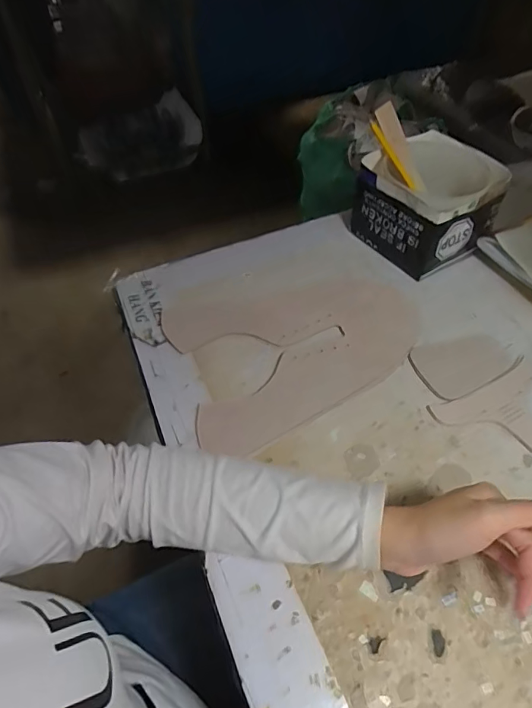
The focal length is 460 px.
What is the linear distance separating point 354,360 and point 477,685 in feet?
0.935

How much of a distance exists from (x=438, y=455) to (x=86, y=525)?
0.302m

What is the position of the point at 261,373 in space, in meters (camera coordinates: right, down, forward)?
(-0.005, 0.021, 0.484)

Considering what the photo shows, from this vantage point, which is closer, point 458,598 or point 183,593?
point 458,598

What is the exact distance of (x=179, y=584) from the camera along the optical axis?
0.547 meters

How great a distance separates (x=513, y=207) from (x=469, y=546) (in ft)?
1.887

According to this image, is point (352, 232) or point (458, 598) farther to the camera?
point (352, 232)

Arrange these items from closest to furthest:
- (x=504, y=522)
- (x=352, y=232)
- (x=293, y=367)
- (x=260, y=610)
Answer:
1. (x=504, y=522)
2. (x=260, y=610)
3. (x=293, y=367)
4. (x=352, y=232)

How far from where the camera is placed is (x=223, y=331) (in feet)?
1.715

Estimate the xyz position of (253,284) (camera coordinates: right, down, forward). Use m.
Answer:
(-0.015, -0.085, 0.568)

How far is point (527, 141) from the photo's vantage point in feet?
3.602

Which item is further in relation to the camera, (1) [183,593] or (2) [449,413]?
(1) [183,593]

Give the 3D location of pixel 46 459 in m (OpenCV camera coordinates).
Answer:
(-0.154, 0.074, 0.325)

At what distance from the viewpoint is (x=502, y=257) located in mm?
535

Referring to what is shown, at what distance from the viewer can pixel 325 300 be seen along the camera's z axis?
53.7 centimetres

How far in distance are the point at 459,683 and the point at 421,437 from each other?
7.48 inches

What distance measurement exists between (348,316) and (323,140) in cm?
85.3

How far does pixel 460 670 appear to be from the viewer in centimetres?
32.5

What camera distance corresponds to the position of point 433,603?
1.151ft

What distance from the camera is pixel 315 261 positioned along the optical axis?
58.9 cm

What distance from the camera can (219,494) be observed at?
1.117 ft

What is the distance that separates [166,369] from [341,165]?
34.36 inches

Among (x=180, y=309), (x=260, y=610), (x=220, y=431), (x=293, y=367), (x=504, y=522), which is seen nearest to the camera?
(x=504, y=522)
